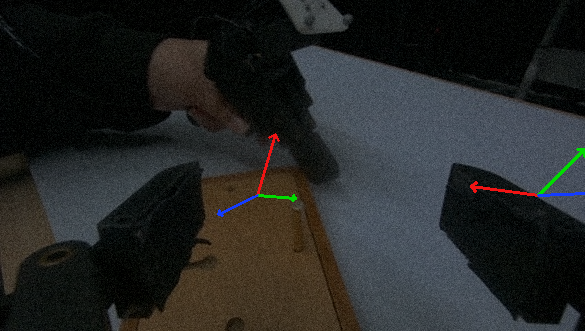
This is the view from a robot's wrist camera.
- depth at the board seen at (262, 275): 0.20 m
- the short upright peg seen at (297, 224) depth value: 0.20 m
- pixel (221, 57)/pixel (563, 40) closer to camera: pixel (221, 57)
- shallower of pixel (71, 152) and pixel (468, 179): pixel (468, 179)
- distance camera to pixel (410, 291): 0.19 m
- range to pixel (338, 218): 0.24 m
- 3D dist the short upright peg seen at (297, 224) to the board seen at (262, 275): 0.04 m
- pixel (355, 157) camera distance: 0.30 m
